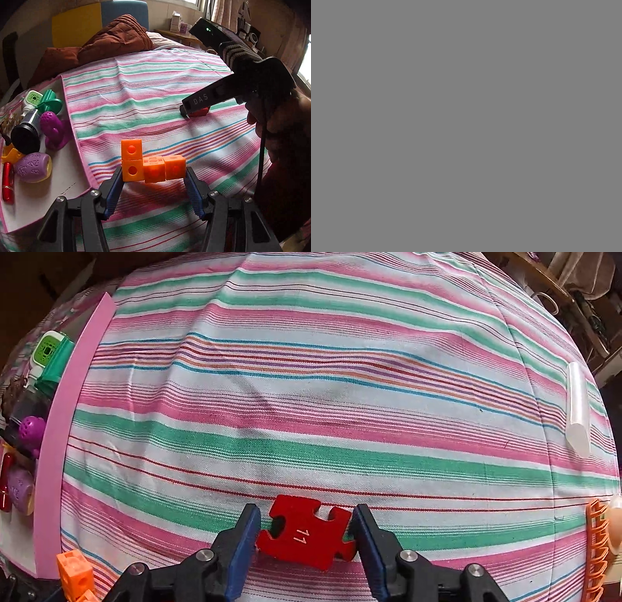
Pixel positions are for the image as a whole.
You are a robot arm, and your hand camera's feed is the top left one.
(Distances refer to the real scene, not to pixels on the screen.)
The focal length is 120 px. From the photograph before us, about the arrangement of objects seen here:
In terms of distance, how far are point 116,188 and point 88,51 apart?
424 mm

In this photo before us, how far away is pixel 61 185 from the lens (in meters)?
0.104

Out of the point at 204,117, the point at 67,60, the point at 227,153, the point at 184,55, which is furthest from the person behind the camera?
the point at 184,55

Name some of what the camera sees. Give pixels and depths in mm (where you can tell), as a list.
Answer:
- brown quilt [115, 38]: 365 mm
- red tube [7, 183]
- pink-rimmed white tray [70, 177]: 114 mm
- purple egg-shaped toy [33, 169]

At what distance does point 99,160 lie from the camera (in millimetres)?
135

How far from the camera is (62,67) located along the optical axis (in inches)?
11.15

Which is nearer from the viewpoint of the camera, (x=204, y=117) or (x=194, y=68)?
(x=204, y=117)

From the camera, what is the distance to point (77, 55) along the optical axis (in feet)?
1.000

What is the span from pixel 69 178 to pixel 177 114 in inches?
7.40

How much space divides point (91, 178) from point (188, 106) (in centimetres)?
12.8

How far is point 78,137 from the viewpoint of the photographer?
0.151 meters

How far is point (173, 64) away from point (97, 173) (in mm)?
370

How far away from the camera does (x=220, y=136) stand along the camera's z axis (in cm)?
18.2

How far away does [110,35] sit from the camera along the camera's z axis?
401 mm

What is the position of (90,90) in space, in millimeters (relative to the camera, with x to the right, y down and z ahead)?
(-139, -79, 232)

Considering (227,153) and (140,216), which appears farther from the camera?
(227,153)

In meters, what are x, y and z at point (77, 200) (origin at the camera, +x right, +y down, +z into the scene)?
(-0.054, 0.050, 0.061)

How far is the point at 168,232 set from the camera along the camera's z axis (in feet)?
0.294
